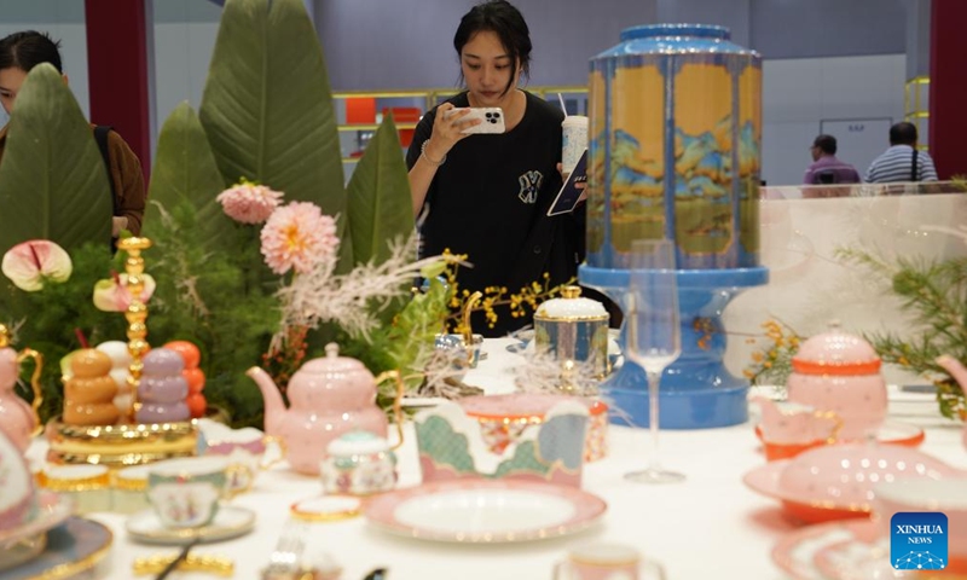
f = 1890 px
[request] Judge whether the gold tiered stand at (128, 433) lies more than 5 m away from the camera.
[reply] nope
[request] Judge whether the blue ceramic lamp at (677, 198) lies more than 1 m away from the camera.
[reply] yep
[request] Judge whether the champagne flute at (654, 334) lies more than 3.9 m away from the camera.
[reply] nope
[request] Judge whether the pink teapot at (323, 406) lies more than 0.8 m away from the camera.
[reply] yep
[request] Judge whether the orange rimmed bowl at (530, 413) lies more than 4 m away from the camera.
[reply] nope
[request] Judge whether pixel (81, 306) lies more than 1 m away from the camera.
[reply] yep
